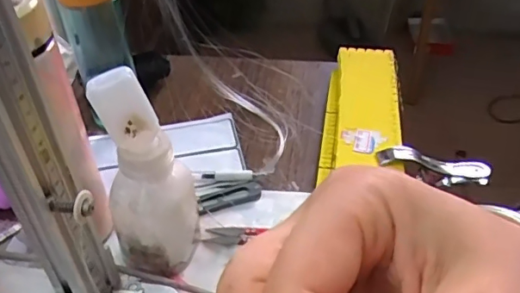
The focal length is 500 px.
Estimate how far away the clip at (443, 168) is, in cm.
49.9
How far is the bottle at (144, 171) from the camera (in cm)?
38.1
